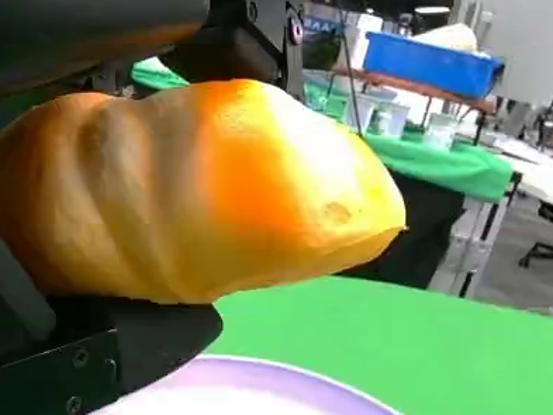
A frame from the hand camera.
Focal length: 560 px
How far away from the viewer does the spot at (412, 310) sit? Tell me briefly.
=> In camera coordinates, the spot at (412, 310) has a depth of 48.2 cm.
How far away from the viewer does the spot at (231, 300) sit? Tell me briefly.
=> In camera coordinates, the spot at (231, 300) has a depth of 41.0 cm.
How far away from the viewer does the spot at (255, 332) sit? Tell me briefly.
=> In camera coordinates, the spot at (255, 332) has a depth of 37.3 cm.
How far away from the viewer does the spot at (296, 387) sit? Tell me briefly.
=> In camera coordinates, the spot at (296, 387) has a depth of 28.9 cm.
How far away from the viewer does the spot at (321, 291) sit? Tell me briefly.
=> In camera coordinates, the spot at (321, 291) has a depth of 46.8 cm.
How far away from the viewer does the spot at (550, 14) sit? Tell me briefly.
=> In camera coordinates, the spot at (550, 14) has a depth of 121.5 cm.
